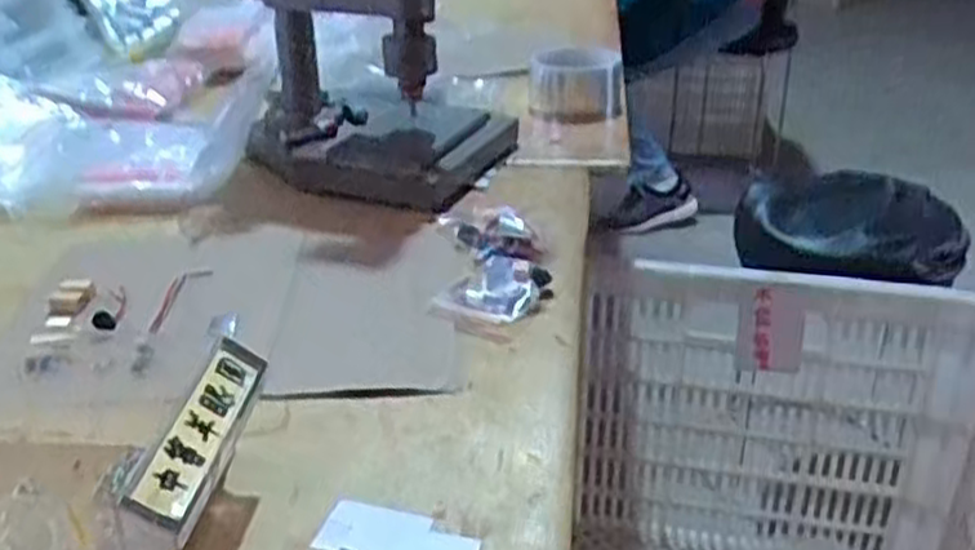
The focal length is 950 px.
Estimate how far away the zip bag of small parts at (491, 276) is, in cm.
64.1
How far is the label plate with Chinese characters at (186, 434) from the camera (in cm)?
40.5
